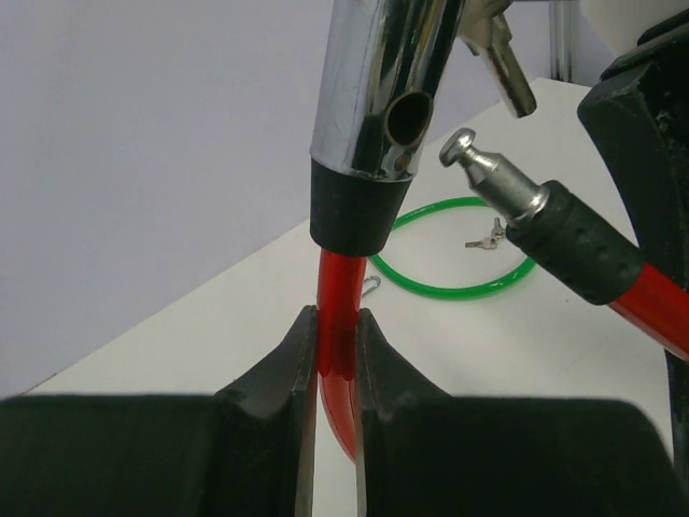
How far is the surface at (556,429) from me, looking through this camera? About 3.3 centimeters.
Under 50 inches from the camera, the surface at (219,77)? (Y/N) Y
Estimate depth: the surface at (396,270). I'd estimate 56.2 centimeters.
